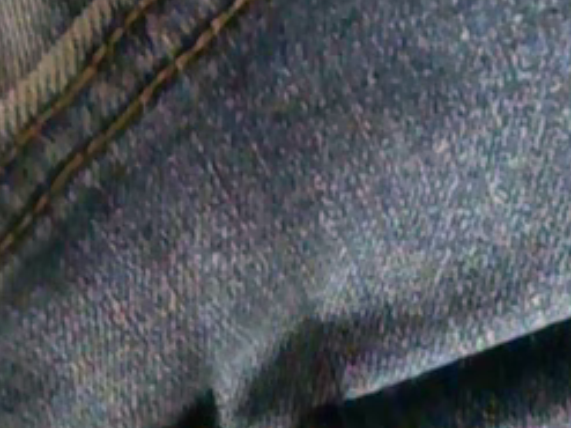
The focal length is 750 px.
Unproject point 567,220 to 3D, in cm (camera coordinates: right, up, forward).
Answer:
(3.4, -0.1, 9.2)

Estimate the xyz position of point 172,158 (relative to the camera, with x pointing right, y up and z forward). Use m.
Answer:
(-0.013, 0.006, 0.086)

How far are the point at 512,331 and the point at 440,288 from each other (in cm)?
1.3

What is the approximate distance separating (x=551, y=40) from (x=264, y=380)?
0.05 metres

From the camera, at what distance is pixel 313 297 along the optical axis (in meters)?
0.09

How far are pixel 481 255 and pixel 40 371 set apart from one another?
5.6cm

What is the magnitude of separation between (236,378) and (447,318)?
28mm

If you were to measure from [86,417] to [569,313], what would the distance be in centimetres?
6.3

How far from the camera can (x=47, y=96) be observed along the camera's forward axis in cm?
8.1

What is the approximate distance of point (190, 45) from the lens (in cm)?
8.2

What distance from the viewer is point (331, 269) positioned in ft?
0.31

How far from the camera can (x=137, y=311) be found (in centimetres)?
9.1

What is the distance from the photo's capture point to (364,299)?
0.10 meters

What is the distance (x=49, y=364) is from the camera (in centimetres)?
9.2

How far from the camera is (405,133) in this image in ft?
0.29

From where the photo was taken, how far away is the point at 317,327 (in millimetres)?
96

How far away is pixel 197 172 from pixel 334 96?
1.8 cm

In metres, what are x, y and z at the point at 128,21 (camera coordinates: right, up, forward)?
(-0.017, 0.021, 0.080)
